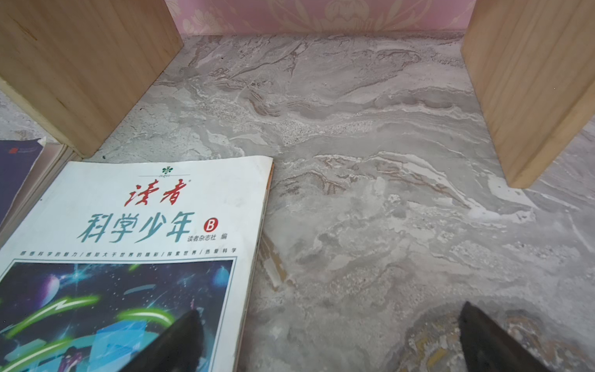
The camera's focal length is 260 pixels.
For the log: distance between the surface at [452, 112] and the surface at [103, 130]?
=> 359 mm
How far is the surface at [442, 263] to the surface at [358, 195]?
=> 78 mm
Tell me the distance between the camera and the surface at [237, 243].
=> 194 mm
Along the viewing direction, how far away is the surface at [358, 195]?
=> 217 mm
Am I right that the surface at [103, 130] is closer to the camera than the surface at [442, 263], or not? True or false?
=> false
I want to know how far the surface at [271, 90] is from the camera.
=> 320 mm
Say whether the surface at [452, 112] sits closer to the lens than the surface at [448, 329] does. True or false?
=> false
